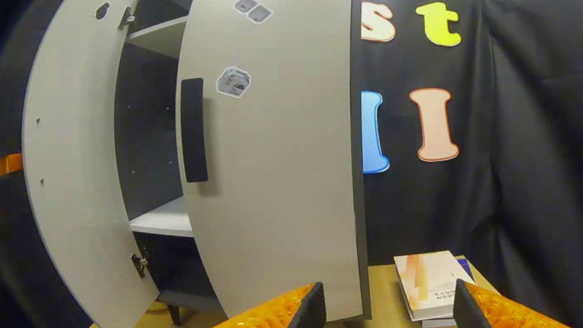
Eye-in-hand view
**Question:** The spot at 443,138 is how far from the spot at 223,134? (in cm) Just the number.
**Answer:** 81.0

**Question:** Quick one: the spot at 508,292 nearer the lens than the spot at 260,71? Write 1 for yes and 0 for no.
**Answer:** 0

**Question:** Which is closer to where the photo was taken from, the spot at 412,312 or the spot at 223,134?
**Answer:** spot at 223,134

